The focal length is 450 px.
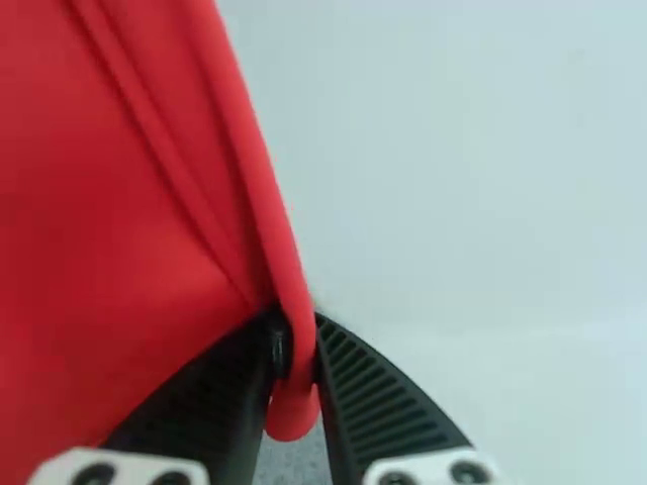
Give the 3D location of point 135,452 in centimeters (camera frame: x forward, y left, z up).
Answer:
(7.6, 3.3, -3.5)

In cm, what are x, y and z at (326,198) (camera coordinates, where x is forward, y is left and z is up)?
(24.4, 0.4, 2.4)

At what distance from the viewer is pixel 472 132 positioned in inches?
9.27

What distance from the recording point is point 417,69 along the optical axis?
0.22 metres

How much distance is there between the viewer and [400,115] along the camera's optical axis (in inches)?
8.98

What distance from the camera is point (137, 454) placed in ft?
0.25

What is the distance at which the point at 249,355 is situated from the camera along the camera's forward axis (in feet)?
0.35

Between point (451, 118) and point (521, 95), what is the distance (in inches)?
1.42

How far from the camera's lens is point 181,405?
8.9 cm

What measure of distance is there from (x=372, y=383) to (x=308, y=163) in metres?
0.15

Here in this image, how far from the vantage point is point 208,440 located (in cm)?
8.2

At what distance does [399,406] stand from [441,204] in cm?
17.3

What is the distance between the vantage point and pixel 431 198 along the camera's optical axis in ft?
0.82

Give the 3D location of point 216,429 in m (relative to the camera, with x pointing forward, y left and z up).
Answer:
(0.084, 0.021, -0.035)

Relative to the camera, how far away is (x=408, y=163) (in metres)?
0.24

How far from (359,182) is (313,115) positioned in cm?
4.2
